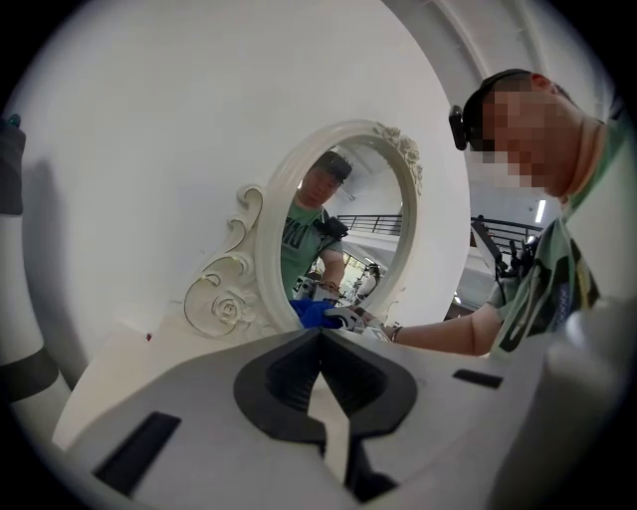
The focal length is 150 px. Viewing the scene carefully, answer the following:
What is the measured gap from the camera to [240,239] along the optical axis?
0.254 meters

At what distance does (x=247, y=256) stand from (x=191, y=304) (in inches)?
5.82

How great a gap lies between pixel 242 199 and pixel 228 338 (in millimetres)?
291

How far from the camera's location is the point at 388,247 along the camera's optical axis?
54.1cm

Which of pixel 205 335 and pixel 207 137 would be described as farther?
pixel 205 335

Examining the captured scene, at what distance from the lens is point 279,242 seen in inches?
11.13

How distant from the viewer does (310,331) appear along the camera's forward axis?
9.9 cm

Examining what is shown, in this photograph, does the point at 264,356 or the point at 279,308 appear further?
the point at 279,308

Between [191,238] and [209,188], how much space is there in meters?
0.098

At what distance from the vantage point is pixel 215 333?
257 millimetres

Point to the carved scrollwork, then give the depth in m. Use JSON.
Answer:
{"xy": [224, 298], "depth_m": 0.255}

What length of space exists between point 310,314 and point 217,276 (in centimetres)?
23.8

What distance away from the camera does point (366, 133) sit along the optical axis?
0.321 meters

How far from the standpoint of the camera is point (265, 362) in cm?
6.0

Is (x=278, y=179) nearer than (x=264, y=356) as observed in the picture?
No

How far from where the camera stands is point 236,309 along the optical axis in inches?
10.50

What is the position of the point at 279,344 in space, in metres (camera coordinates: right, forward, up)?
(-0.024, 0.080, -0.053)

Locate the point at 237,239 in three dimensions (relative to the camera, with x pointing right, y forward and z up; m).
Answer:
(-0.149, 0.253, 0.028)
